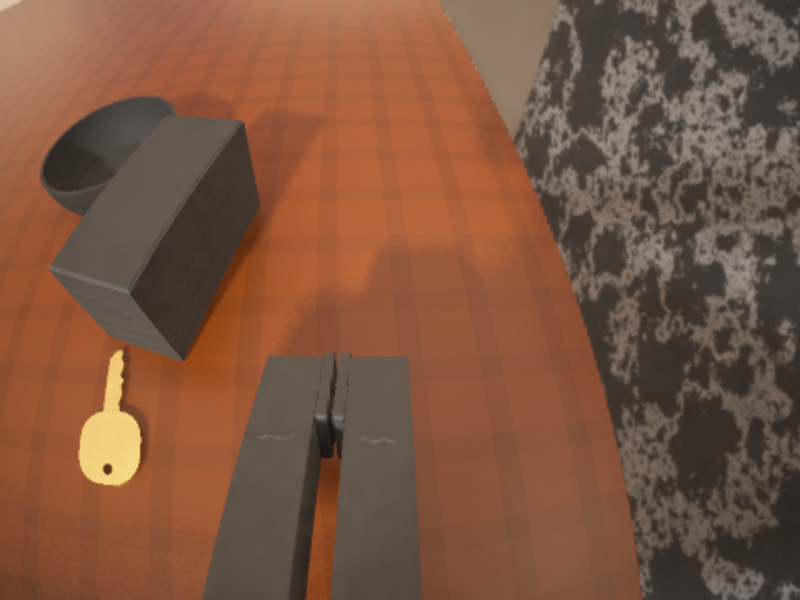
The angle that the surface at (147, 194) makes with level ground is 0°.
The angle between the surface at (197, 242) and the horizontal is 90°.
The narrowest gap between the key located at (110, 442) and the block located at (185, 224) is 0.4 cm.
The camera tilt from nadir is 32°.
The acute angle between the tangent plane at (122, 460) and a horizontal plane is 0°.
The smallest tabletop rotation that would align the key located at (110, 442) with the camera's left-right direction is 81°.
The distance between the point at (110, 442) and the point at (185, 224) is 7.7 cm.
